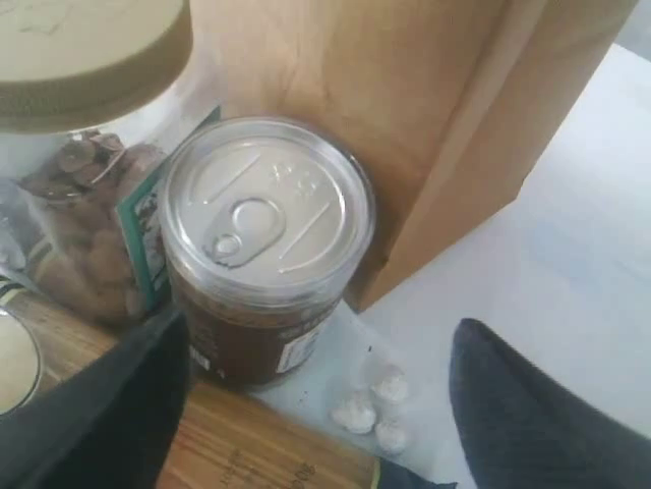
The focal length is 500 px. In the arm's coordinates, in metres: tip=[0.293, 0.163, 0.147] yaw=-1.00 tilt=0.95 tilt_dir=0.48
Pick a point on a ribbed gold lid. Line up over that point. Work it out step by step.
Ribbed gold lid: pixel (82, 61)
Where the gripper would land: (285, 445)
Error right in the picture ≈ -0.064 m
Error up in the picture ≈ 0.061 m
Picture right, in the arm's axes = (cos(yaw), sin(yaw)) = (cos(-1.00), sin(-1.00)) = (0.540, -0.841)
Picture up, in the arm's axes = (-sin(yaw), cos(yaw)) = (0.841, 0.540)
Move = error right * picture right + error up * picture up = -0.064 * (0.540, -0.841) + 0.061 * (0.841, 0.540) = (0.017, 0.087) m
Target = tip + move = (0.293, 0.163) + (0.017, 0.087) = (0.310, 0.250) m
Length of the move = sqrt(0.017^2 + 0.087^2) = 0.089 m
Lined up to begin with (within 0.02 m)? 0.089 >= 0.02, so no
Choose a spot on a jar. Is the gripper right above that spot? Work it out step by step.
Jar: pixel (268, 206)
Where the gripper would land: (285, 445)
Error right in the picture ≈ -0.015 m
Error up in the picture ≈ 0.054 m
Picture right, in the arm's axes = (cos(yaw), sin(yaw)) = (cos(-1.00), sin(-1.00)) = (0.540, -0.841)
Picture up, in the arm's axes = (-sin(yaw), cos(yaw)) = (0.841, 0.540)
Move = error right * picture right + error up * picture up = -0.015 * (0.540, -0.841) + 0.054 * (0.841, 0.540) = (0.037, 0.042) m
Target = tip + move = (0.293, 0.163) + (0.037, 0.042) = (0.330, 0.205) m
Length of the move = sqrt(0.037^2 + 0.042^2) = 0.056 m
Lined up (within 0.02 m)? 0.056 >= 0.02, so no
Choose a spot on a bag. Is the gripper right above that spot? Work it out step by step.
Bag: pixel (449, 94)
Where the gripper would land: (285, 445)
Error right in the picture ≈ 0.039 m
Error up in the picture ≈ 0.083 m
Picture right, in the arm's axes = (cos(yaw), sin(yaw)) = (cos(-1.00), sin(-1.00)) = (0.540, -0.841)
Picture up, in the arm's axes = (-sin(yaw), cos(yaw)) = (0.841, 0.540)
Move = error right * picture right + error up * picture up = 0.039 * (0.540, -0.841) + 0.083 * (0.841, 0.540) = (0.091, 0.012) m
Target = tip + move = (0.293, 0.163) + (0.091, 0.012) = (0.384, 0.175) m
Length of the move = sqrt(0.091^2 + 0.012^2) = 0.092 m
Lined up (within 0.02 m)? 0.092 >= 0.02, so no
